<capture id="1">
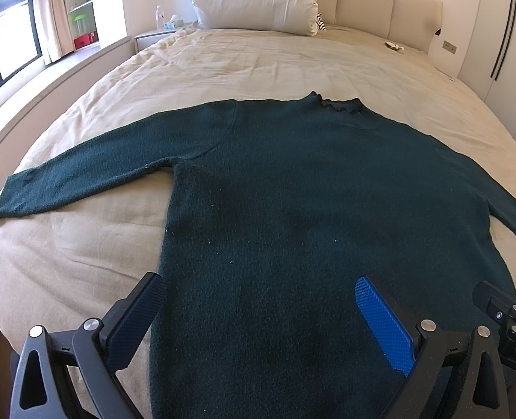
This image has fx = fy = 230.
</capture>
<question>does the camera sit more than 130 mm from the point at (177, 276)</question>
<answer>yes</answer>
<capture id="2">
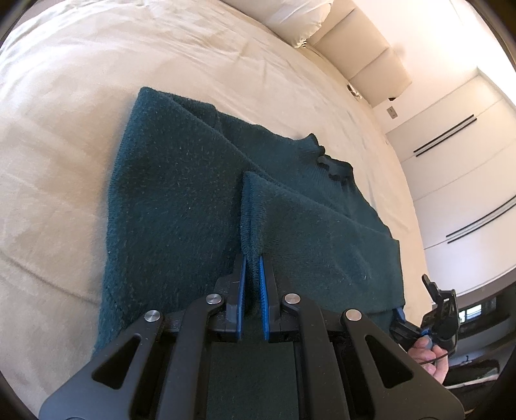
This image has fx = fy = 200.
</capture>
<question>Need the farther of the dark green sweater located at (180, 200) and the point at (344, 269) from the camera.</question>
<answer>Farther: the point at (344, 269)</answer>
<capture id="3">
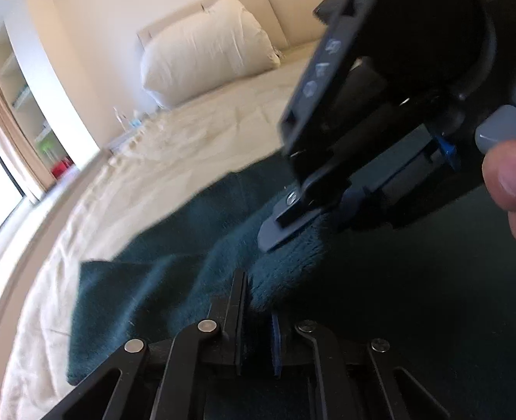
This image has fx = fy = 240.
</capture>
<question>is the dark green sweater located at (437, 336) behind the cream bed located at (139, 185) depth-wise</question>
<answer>no</answer>
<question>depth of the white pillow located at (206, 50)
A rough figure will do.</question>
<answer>848 mm from the camera.</answer>
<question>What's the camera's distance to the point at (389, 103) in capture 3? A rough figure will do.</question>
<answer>About 66 mm from the camera.</answer>
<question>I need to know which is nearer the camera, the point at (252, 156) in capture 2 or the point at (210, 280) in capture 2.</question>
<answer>Looks like the point at (210, 280) in capture 2.</answer>
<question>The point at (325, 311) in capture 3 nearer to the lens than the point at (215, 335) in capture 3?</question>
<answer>no</answer>
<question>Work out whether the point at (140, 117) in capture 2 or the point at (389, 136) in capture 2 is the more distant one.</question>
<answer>The point at (389, 136) in capture 2 is farther.</answer>
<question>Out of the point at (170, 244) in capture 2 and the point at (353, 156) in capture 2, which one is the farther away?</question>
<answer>The farther one is the point at (353, 156) in capture 2.</answer>
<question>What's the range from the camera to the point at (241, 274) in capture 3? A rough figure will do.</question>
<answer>It's roughly 111 mm from the lens.</answer>
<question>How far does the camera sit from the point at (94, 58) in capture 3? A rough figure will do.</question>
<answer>Looks like 1326 mm.</answer>
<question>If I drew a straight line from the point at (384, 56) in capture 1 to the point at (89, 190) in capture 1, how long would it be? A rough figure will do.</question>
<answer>Somewhere around 1334 mm.</answer>
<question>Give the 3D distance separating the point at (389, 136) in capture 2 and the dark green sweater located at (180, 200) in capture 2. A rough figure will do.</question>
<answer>roughly 2688 mm</answer>
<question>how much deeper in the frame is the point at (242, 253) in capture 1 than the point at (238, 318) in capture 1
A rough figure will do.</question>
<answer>Roughly 43 mm farther from the camera.</answer>
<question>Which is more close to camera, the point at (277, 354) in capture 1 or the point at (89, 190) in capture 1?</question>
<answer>Should be the point at (277, 354) in capture 1.</answer>
